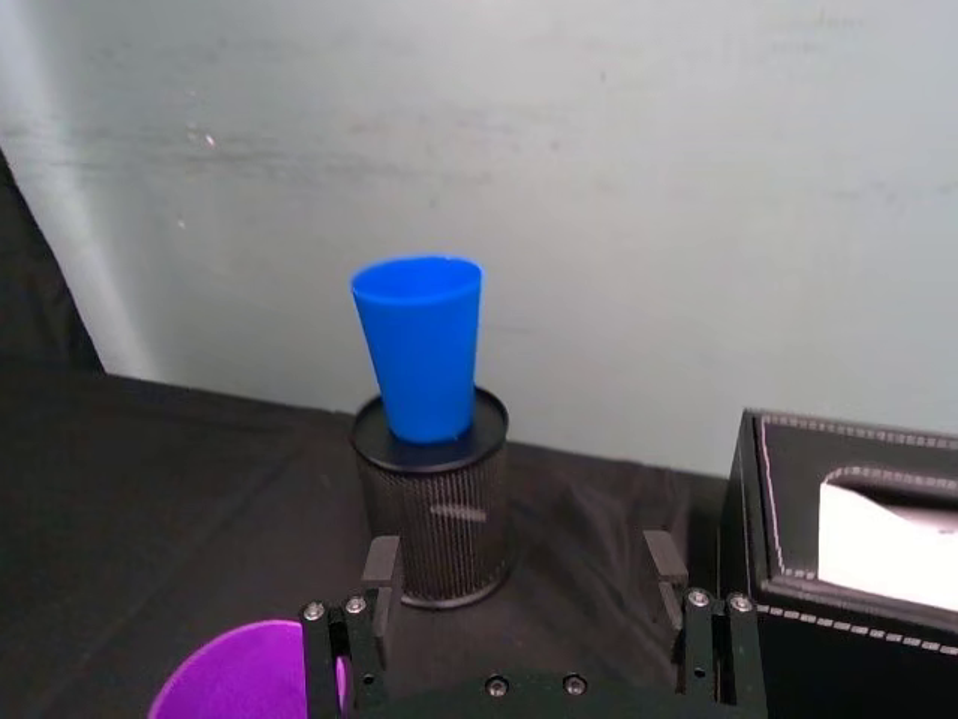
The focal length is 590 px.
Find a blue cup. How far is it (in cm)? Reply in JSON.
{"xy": [416, 303], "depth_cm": 25.2}
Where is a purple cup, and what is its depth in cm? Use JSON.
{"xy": [247, 674], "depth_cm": 22.3}
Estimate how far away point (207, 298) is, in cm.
87.2
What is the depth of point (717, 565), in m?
0.342
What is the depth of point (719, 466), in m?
0.746
